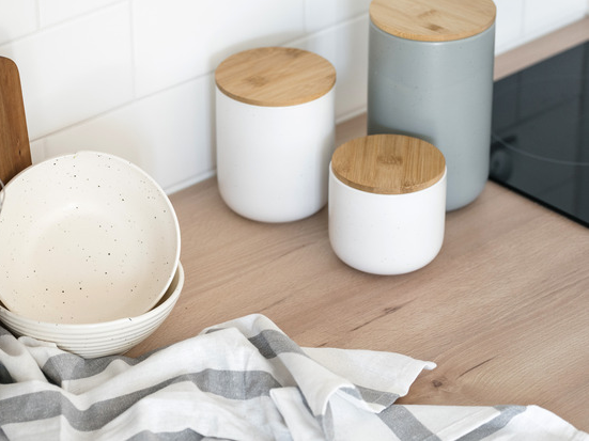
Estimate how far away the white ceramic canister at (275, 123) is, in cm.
151.0
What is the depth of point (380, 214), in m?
1.456
